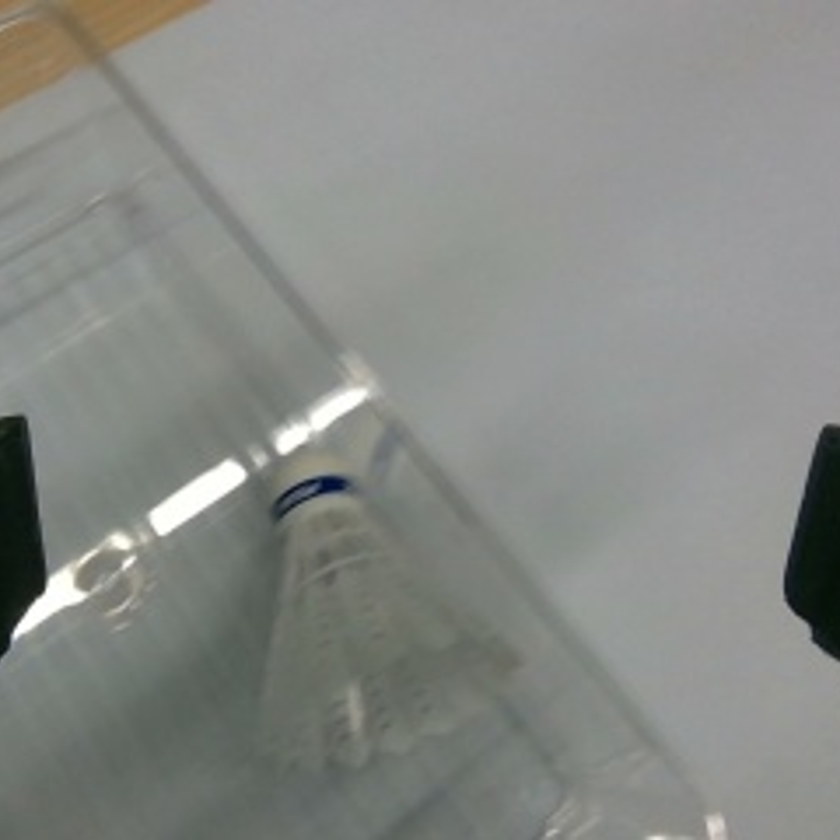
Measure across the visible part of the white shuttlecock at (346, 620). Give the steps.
True size: about 5.5 cm
Edges: (263, 697), (407, 565)
Size in the image = sqrt((407 - 263)^2 + (697 - 565)^2) = 195 px
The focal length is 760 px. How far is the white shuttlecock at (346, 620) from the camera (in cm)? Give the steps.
Depth = focal length * true size / size in the image = 760 * 5.5 / 195 = 21.4 cm
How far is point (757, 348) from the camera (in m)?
0.25
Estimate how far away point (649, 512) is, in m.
0.23
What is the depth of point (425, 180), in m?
0.28
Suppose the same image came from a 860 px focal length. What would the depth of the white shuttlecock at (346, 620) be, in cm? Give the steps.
Depth = focal length * true size / size in the image = 860 * 5.5 / 195 = 24.3 cm
